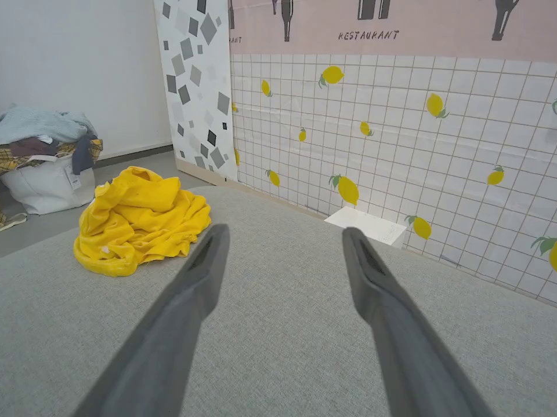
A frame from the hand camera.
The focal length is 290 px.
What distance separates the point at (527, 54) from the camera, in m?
0.582 m

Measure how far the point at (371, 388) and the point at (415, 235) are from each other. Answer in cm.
74.8 cm

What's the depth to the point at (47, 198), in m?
1.216 m

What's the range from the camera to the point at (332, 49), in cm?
84.8 cm

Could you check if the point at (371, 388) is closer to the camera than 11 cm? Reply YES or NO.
NO

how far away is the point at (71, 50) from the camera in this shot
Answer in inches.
56.3 in

